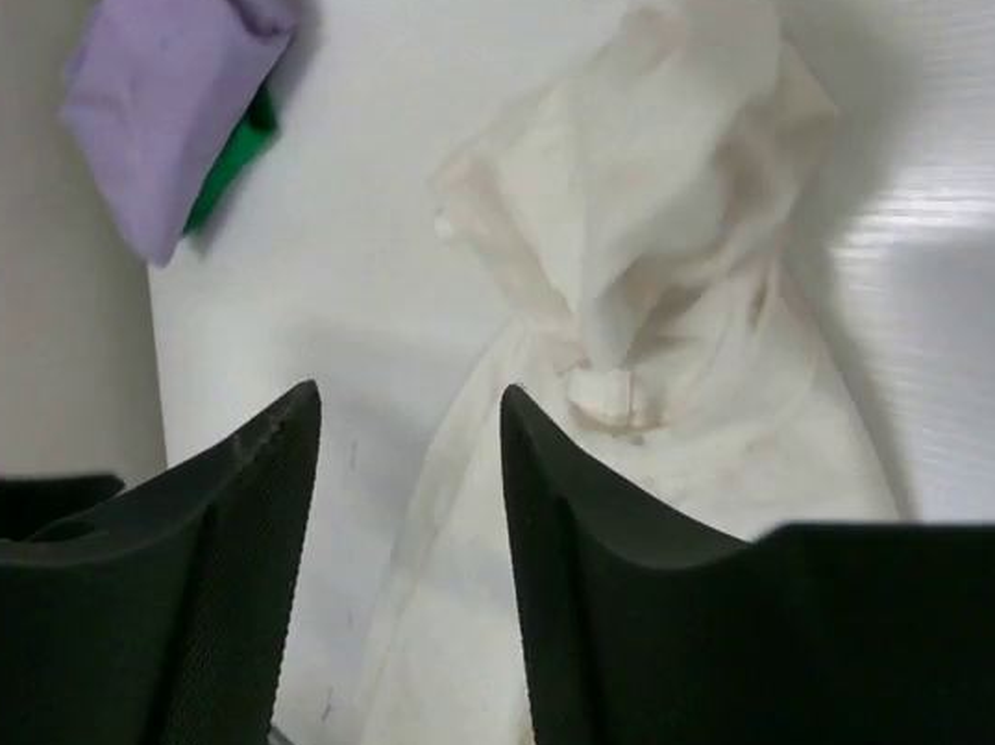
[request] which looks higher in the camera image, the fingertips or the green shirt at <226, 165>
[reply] the green shirt at <226, 165>
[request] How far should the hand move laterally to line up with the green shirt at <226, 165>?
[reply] 14.9 centimetres to the left
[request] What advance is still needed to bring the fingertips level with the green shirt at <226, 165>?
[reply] 33.6 centimetres
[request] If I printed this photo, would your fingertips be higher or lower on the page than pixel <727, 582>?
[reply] higher
